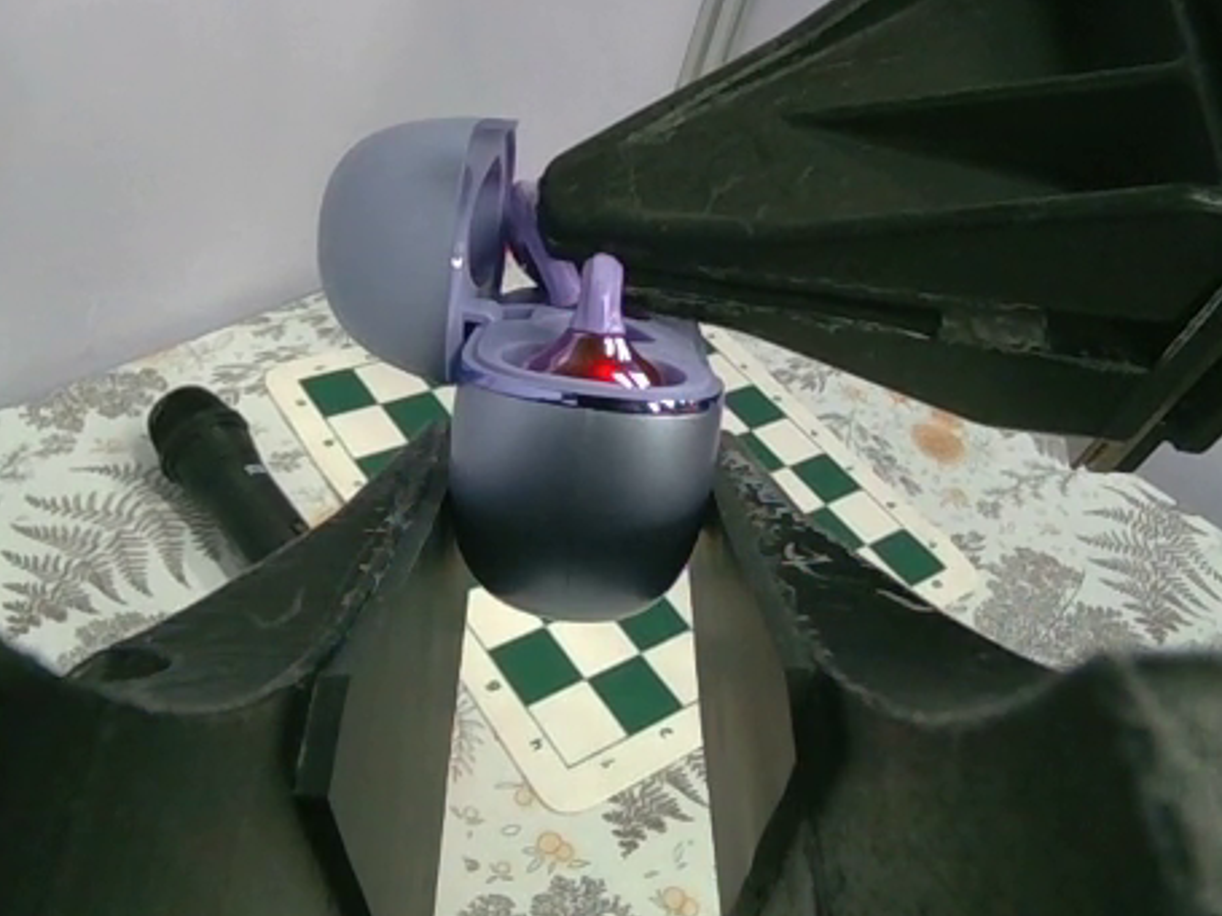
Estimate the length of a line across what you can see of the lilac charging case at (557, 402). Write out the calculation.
Physical size ≈ 5.2 cm
Endpoints: (409, 124), (661, 596)
Size in the image = √((661 − 409)² + (596 − 124)²) = 535 px
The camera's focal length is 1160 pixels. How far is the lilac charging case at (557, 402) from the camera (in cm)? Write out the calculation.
Distance from the camera = focal length × physical size ÷ size in the image = 1160 × 5.2 ÷ 535 = 11.3 cm
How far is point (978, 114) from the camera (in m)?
0.143
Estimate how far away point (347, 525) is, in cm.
10.6
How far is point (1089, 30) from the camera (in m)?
0.160
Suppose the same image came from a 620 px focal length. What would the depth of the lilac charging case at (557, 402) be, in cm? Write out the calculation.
Distance from the camera = focal length × physical size ÷ size in the image = 620 × 5.2 ÷ 535 = 6.0 cm
